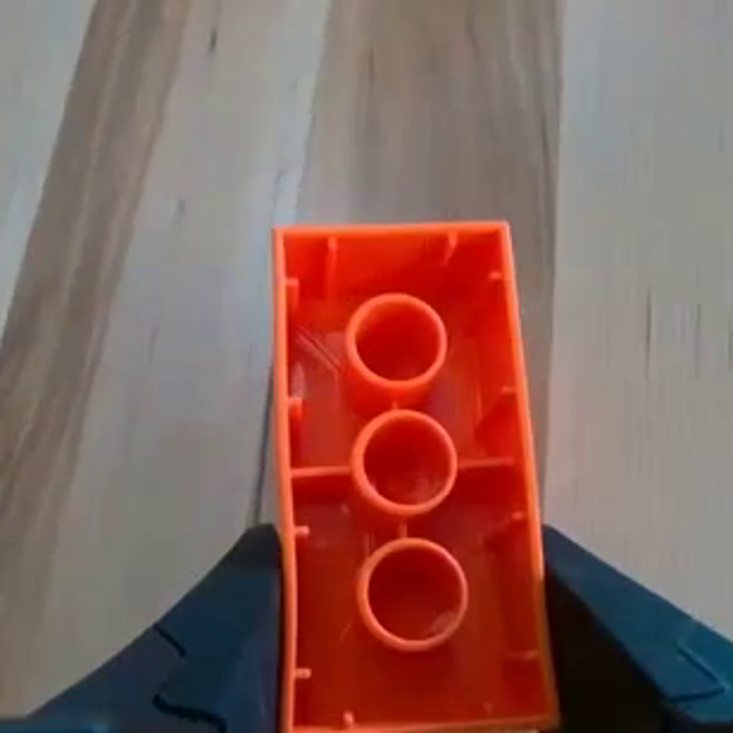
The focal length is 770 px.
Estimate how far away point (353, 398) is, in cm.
9.8
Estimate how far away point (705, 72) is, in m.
0.134
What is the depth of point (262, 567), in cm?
9.0
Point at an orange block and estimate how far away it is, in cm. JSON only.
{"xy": [415, 650], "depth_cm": 8.6}
